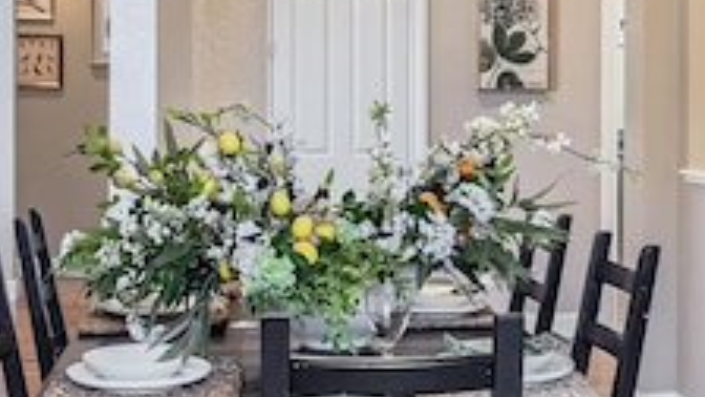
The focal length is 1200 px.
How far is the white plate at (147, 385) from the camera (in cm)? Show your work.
Endpoints: (64, 373), (211, 373)
Physical size ≈ 26.9 cm
Apparent size = 211 - 64 = 147 px
Depth = focal length · physical size / apparent size = 1200 · 26.9 / 147 = 219.6 cm
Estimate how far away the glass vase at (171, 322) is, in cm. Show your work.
Endpoints: (129, 334), (215, 316)
Physical size ≈ 15.8 cm
Apparent size = √((215 - 129)² + (334 - 316)²) = 88 px
Depth = focal length · physical size / apparent size = 1200 · 15.8 / 88 = 215.5 cm
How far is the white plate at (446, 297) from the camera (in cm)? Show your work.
Endpoints: (411, 303), (483, 306)
Physical size ≈ 17.5 cm
Apparent size = √((483 - 411)² + (306 - 303)²) = 72 px
Depth = focal length · physical size / apparent size = 1200 · 17.5 / 72 = 291.7 cm
